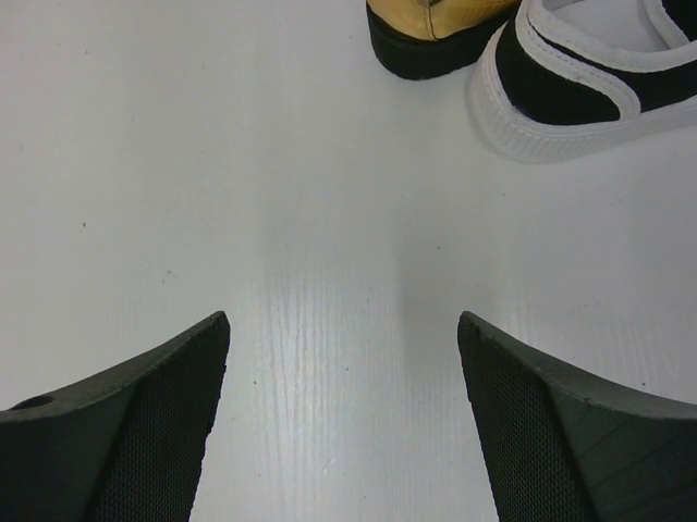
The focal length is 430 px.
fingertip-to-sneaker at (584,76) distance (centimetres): 15
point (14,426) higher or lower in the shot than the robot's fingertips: lower
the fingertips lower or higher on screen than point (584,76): lower
